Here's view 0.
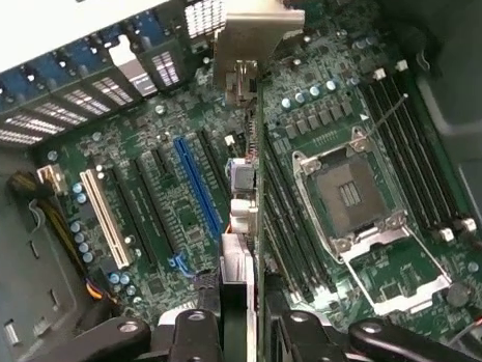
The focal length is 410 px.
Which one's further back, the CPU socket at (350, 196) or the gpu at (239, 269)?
CPU socket

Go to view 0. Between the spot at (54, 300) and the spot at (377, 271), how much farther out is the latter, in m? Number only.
0.070

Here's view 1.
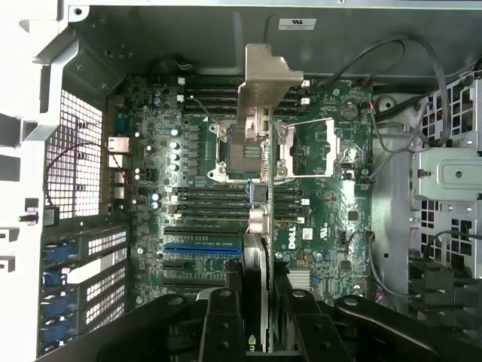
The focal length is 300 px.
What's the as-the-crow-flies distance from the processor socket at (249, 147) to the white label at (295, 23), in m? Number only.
0.144

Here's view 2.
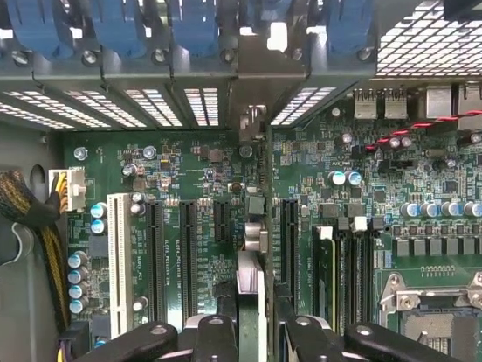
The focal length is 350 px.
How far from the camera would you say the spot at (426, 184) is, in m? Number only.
0.217

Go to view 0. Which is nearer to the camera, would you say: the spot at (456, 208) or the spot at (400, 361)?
spot at (400, 361)

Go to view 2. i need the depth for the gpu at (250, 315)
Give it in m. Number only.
0.131

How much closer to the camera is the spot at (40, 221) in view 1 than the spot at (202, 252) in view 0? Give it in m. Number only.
0.140

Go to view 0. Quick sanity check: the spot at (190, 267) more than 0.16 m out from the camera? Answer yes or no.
Yes

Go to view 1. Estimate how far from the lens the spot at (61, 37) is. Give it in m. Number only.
0.215

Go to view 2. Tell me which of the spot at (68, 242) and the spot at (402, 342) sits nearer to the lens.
spot at (402, 342)

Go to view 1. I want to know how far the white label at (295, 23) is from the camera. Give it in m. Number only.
0.244

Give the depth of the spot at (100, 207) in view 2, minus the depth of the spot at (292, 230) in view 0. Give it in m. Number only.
-0.150

